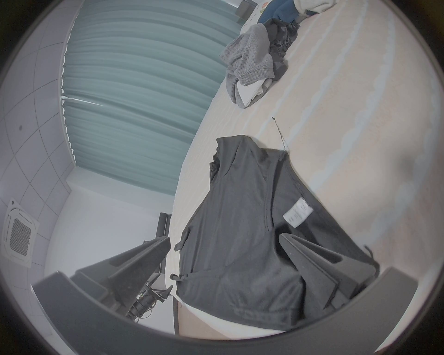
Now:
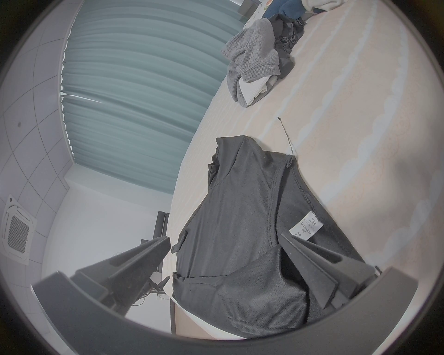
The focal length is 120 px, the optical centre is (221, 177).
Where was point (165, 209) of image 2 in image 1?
[167, 210]
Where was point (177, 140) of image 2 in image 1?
[178, 141]
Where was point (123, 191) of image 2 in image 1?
[125, 193]
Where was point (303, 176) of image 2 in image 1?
[294, 168]
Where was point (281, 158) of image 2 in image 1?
[275, 153]
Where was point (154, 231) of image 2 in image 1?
[156, 232]
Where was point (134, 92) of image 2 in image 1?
[134, 95]
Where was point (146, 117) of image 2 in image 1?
[147, 120]
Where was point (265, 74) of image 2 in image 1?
[260, 77]
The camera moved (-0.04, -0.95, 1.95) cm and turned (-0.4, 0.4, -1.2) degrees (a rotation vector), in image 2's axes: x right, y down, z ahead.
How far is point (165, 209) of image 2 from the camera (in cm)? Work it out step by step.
In image 1: (167, 210)
Lens distortion: too large to triangulate
Depth by eye ≈ 240.1 cm
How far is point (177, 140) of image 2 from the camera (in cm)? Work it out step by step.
In image 1: (178, 141)
Lens distortion: small
Without the rotation = (178, 141) rotated by (0.4, -0.4, 1.2) degrees = (178, 139)
Disparity in x = 178 − 177 = 1 px, too small to triangulate
Depth by eye ≈ 165.5 cm
